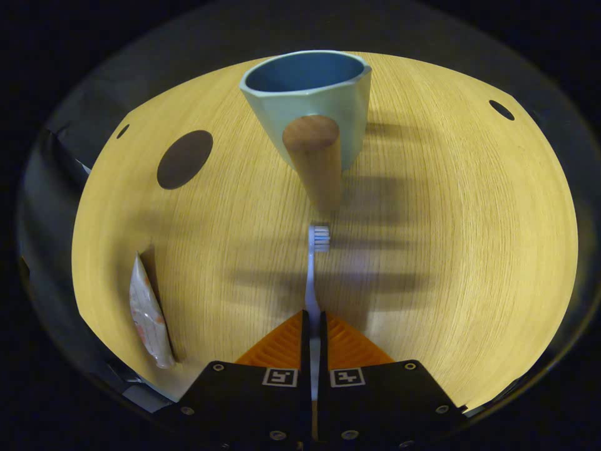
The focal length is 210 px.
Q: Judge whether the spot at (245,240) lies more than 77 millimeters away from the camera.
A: yes
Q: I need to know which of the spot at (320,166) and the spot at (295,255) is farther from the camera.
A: spot at (295,255)
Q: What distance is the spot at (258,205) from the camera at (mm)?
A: 158
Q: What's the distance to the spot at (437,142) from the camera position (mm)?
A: 144
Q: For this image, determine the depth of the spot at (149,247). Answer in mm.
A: 173
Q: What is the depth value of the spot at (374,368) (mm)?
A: 60
